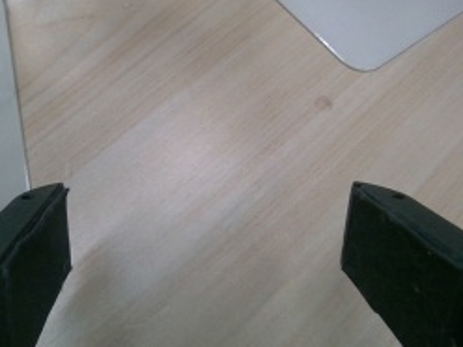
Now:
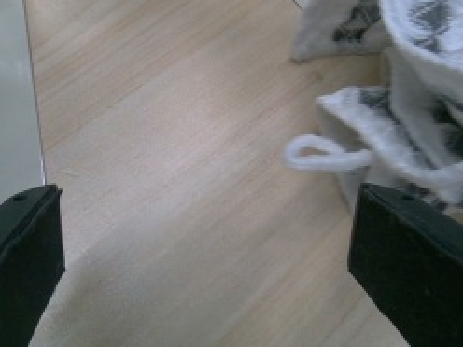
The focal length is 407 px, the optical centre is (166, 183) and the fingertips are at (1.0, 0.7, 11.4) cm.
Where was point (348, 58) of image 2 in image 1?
[358, 79]
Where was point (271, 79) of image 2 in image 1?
[276, 108]
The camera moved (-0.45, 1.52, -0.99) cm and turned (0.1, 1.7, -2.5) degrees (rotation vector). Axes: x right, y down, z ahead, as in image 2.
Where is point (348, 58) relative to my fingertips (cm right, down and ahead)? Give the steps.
Match in image 1: (358, 79)
Lens distortion: small
Without the rotation = (358, 79) rotated by (-0.1, -1.7, 2.5) degrees = (348, 89)
Disparity in y = 89 - 58 = 31 px
Pixels from centre = 89 - 183 = -94 px
Depth = (focal length · move down - pixels from centre · move ahead) / disparity = (407 · 1.52 - (-94) · (-0.99)) / 31 = (618.64 - 93.06) / 31 = 525.58 / 31 = 17.0 cm
Right of the camera = (x - centre x) · depth / focal length = (348 - 166) · 17.0 / 407 = 7.6 cm
Down from the camera = (y - centre y) · depth / focal length = (58 - 183) · 17.0 / 407 = -5.2 cm
Offset = (right, down, depth) - fingertips = (7.6, -5.2, 17.0) - (1.0, 0.7, 11.4) = (6.6, -5.9, 5.6) cm
Between the fingers? no
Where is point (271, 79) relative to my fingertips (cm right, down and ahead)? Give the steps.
Match in image 1: (276, 108)
Lens distortion: small
Without the rotation = (276, 108) rotated by (-0.1, -1.7, 2.5) degrees = (266, 114)
Disparity in y = 114 - 79 = 35 px
Pixels from centre = 114 - 183 = -69 px
Depth = (focal length · move down - pixels from centre · move ahead) / disparity = (407 · 1.52 - (-69) · (-0.99)) / 35 = (618.64 - 68.31) / 35 = 550.33 / 35 = 15.7 cm
Right of the camera = (x - centre x) · depth / focal length = (271 - 166) · 15.7 / 407 = 4.1 cm
Down from the camera = (y - centre y) · depth / focal length = (79 - 183) · 15.7 / 407 = -4.0 cm
Offset = (right, down, depth) - fingertips = (4.1, -4.0, 15.7) - (1.0, 0.7, 11.4) = (3.1, -4.7, 4.3) cm
Between the fingers? no
